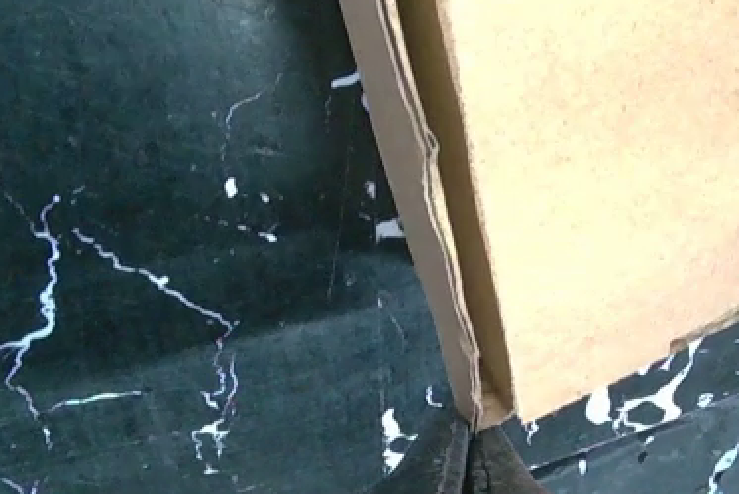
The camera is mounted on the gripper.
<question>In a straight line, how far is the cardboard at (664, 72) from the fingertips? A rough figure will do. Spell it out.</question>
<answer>Eight centimetres.</answer>
